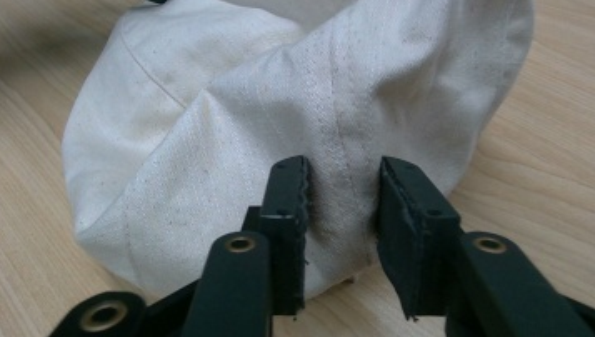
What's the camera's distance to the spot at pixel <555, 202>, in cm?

15.9 centimeters from the camera.

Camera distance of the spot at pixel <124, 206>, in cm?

The spot at pixel <124, 206> sits about 10.7 centimeters away.

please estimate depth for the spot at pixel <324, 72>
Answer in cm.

It's 8.6 centimeters away.

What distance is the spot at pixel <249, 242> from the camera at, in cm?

It's about 7.0 centimeters away.

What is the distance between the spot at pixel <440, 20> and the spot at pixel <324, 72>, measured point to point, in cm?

Just about 3.0 centimeters.

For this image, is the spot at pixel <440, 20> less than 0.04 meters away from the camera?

no

